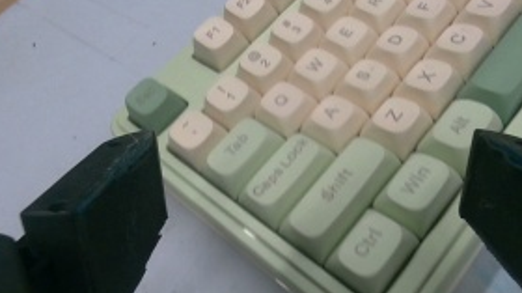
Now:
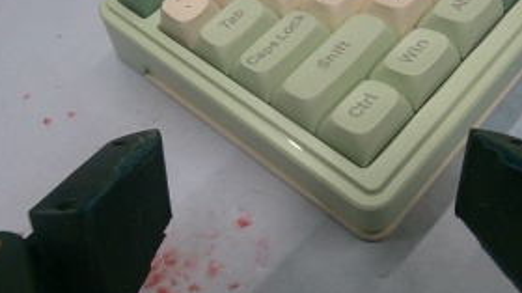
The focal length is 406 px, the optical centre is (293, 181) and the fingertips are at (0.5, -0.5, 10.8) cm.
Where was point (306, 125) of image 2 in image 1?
[314, 256]
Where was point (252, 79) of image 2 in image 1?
[259, 208]
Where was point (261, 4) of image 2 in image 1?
[265, 127]
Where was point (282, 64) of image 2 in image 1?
[287, 194]
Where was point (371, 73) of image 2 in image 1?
[375, 201]
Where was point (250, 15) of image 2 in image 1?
[254, 140]
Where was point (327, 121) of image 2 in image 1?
[334, 258]
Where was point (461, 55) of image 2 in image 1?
[463, 177]
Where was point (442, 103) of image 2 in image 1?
[448, 230]
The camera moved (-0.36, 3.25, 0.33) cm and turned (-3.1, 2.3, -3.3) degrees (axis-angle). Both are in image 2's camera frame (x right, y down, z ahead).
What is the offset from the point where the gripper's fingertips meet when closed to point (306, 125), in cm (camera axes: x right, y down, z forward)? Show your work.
In image 1: (314, 256)
Lens distortion: small
Corrected for the turn = (314, 256) rotated by (3.1, -2.3, 3.3) degrees = (294, 234)
Disparity in y = 234 - 125 = 109 px
Pixels from centre = 234 - 181 = 53 px
Depth = (focal length * move down - pixels from centre * move ahead) / disparity = (406 * 3.25 - 53 * 0.33) / 109 = (1319.5 - 17.49) / 109 = 1302.01 / 109 = 11.9 cm
Right of the camera = (x - centre x) * depth / focal length = (306 - 293) * 11.9 / 406 = 0.4 cm
Down from the camera = (y - centre y) * depth / focal length = (125 - 181) * 11.9 / 406 = -1.6 cm
Offset = (right, down, depth) - fingertips = (0.4, -1.6, 11.9) - (0.5, -0.5, 10.8) = (-0.1, -1.1, 1.1) cm
Between the fingers? maybe
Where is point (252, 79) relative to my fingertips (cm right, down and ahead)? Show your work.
In image 1: (259, 208)
Lens distortion: small
Corrected for the turn = (259, 208) rotated by (3.1, -2.3, 3.3) degrees = (242, 184)
Disparity in y = 184 - 79 = 105 px
Pixels from centre = 184 - 181 = 3 px
Depth = (focal length * move down - pixels from centre * move ahead) / disparity = (406 * 3.25 - 3 * 0.33) / 105 = (1319.5 - 0.99) / 105 = 1318.51 / 105 = 12.6 cm
Right of the camera = (x - centre x) * depth / focal length = (252 - 293) * 12.6 / 406 = -1.3 cm
Down from the camera = (y - centre y) * depth / focal length = (79 - 181) * 12.6 / 406 = -3.2 cm
Offset = (right, down, depth) - fingertips = (-1.3, -3.2, 12.6) - (0.5, -0.5, 10.8) = (-1.8, -2.7, 1.8) cm
Between the fingers? no
